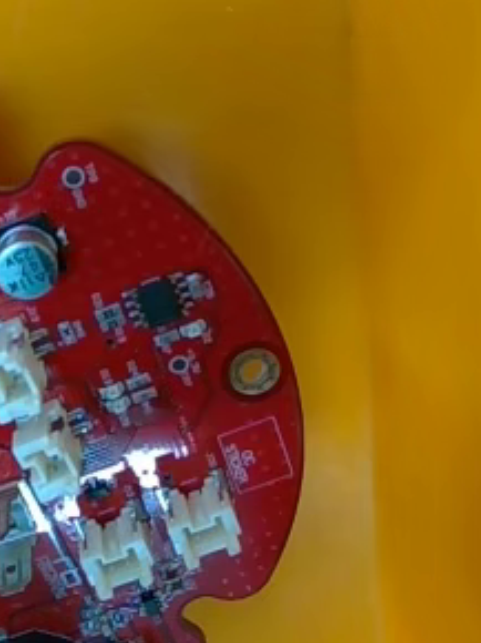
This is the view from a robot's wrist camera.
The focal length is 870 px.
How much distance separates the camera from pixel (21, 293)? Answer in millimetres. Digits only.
85

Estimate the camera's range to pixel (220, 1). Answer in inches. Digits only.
3.9

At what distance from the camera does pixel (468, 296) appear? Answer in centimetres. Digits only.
10.0

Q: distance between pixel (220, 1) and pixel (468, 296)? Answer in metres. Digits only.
0.044

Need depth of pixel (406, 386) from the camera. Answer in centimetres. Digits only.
11.9

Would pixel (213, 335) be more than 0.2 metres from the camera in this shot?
no

